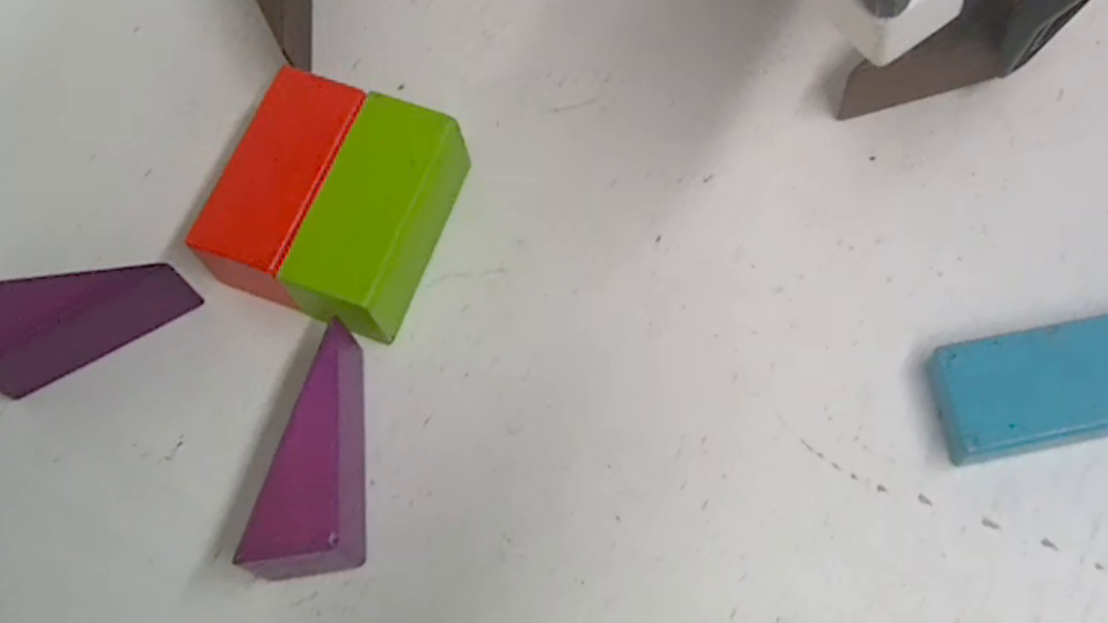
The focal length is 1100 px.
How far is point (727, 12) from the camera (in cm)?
37.8
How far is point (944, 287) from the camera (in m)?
0.334
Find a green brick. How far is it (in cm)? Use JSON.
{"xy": [373, 224], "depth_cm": 31.3}
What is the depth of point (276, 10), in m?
0.364
